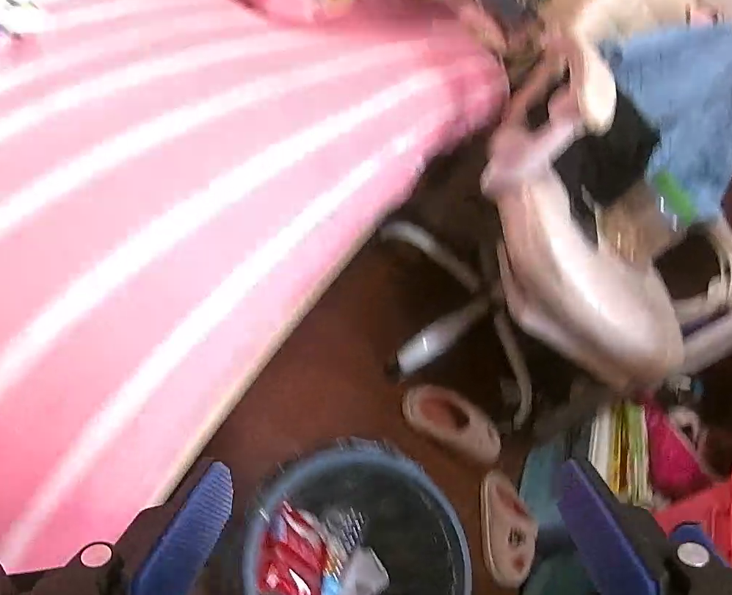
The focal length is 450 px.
Operator: What's the range from the camera to the bed seen at [31, 215]?
Robot: About 19.8 cm from the camera.
Operator: camera to the blue bin seen at [357, 571] distance pls
Robot: Its depth is about 50.0 cm.
Operator: What distance separates the surface at [333, 283] from the camera?
Robot: 99.2 cm.
